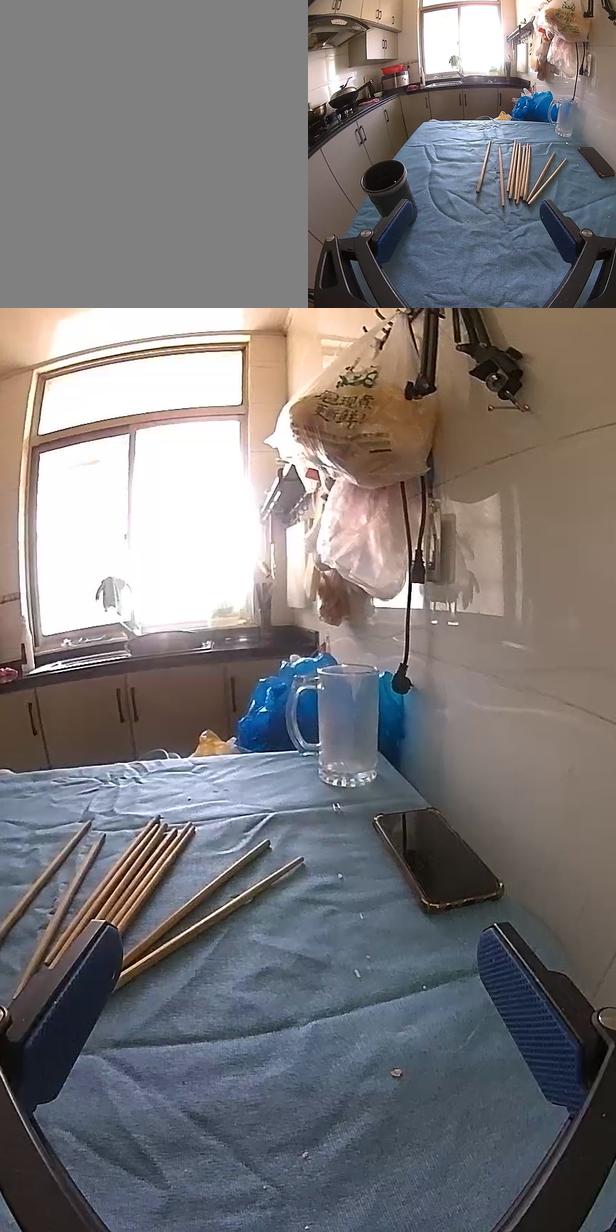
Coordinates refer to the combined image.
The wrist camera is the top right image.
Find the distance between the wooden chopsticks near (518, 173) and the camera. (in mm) The camera is 340 millimetres from the wooden chopsticks near (518, 173).
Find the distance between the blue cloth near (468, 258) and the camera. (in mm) The camera is 187 millimetres from the blue cloth near (468, 258).
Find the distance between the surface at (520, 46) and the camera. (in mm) The camera is 1301 millimetres from the surface at (520, 46).
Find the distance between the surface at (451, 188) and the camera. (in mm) The camera is 319 millimetres from the surface at (451, 188).
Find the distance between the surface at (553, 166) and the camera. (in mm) The camera is 356 millimetres from the surface at (553, 166).
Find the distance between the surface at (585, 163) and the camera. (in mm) The camera is 349 millimetres from the surface at (585, 163).
